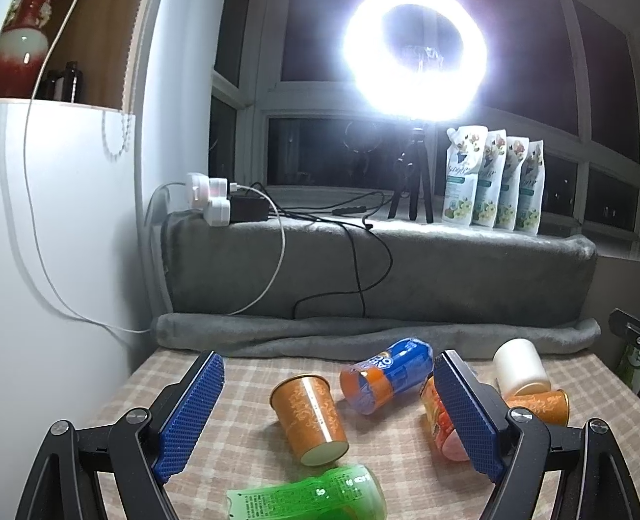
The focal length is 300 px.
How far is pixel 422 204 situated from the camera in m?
0.546

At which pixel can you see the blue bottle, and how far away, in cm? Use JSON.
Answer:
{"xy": [386, 379], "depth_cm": 32.3}

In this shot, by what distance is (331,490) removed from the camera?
174mm

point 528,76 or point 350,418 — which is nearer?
point 350,418

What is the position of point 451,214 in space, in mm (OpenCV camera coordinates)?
(285, -101, 609)

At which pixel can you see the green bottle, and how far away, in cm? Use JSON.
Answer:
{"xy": [305, 509], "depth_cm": 16.0}

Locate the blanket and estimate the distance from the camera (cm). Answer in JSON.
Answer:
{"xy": [433, 281], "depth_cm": 44.8}

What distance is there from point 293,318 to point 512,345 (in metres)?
0.343

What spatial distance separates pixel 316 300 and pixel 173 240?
0.251 m

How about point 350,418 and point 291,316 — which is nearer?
point 350,418

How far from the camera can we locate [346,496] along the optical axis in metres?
0.168

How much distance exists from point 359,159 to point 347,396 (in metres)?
1.015

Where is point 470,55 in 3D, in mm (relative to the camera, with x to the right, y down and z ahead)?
(280, -393, 425)

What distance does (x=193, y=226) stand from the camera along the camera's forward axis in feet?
1.468

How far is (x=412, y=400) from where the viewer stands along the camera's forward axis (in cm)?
35.3

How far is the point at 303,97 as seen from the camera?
3.450 feet

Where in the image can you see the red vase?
(25,38)

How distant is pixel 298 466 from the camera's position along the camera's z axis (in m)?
0.253

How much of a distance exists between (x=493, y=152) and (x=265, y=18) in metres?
1.027

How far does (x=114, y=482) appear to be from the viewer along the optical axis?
7.32 inches

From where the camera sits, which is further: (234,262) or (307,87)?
(307,87)

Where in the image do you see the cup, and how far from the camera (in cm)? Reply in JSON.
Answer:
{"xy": [309, 419], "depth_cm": 25.9}

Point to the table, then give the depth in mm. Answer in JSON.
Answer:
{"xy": [246, 377], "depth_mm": 391}
